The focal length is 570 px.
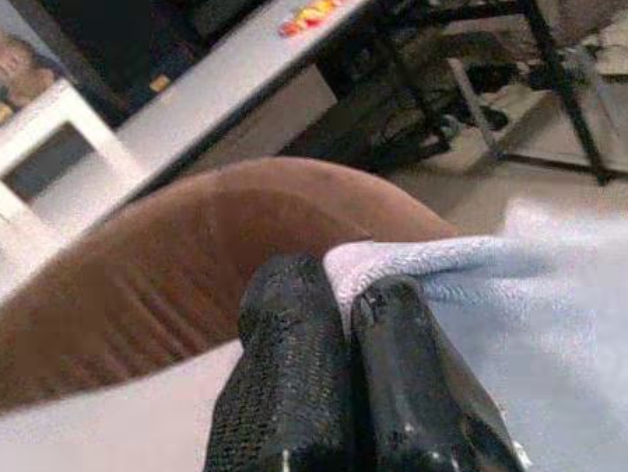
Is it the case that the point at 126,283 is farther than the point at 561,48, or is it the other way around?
the point at 561,48

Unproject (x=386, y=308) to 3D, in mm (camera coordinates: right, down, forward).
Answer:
(10, 10, 77)

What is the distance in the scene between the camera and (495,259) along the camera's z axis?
10.7 centimetres

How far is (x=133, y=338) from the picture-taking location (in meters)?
0.74

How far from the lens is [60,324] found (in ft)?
2.48

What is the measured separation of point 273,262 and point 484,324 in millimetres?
41

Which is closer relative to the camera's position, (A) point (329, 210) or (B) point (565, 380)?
(B) point (565, 380)

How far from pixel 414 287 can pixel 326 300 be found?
0.01 meters

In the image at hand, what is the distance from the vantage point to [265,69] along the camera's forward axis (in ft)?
3.16

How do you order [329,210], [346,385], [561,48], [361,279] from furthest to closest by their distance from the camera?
[561,48], [329,210], [361,279], [346,385]

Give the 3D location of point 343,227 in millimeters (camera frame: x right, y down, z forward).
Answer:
(31, -8, 615)

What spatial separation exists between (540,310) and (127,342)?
711 mm

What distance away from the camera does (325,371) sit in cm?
6.6

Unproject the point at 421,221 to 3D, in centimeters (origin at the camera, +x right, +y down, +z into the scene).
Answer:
(11.0, -1.4, 59.1)

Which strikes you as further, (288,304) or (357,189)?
(357,189)

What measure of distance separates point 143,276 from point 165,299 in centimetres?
4.4

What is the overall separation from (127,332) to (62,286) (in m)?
0.12

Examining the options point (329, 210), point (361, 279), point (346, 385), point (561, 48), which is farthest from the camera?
point (561, 48)

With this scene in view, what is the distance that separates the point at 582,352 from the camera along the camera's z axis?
104 millimetres

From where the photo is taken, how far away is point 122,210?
86.5cm

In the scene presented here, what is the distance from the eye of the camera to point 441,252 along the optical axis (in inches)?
3.98

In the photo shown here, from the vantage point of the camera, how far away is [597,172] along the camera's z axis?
4.241 feet
